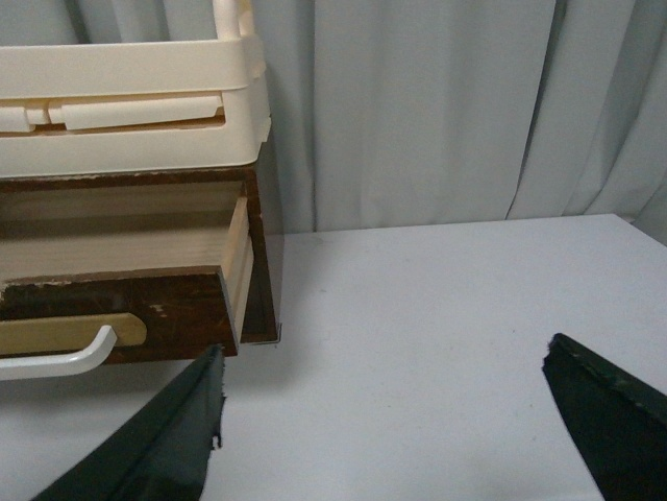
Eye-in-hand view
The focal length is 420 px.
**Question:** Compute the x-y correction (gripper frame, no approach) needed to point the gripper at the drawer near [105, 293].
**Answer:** Left by 159 millimeters / down by 88 millimeters

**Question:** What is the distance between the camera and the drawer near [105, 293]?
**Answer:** About 272 millimeters

